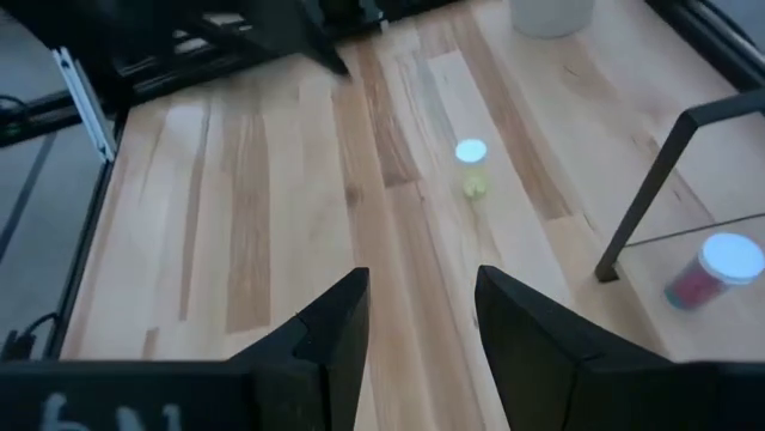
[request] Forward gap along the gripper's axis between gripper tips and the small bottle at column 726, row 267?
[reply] Approx. 8.4 centimetres.
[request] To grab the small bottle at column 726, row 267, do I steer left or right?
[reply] Right, that's it.
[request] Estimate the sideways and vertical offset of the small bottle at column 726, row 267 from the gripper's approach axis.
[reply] It's 16.6 centimetres right and 3.9 centimetres down in the gripper's frame.
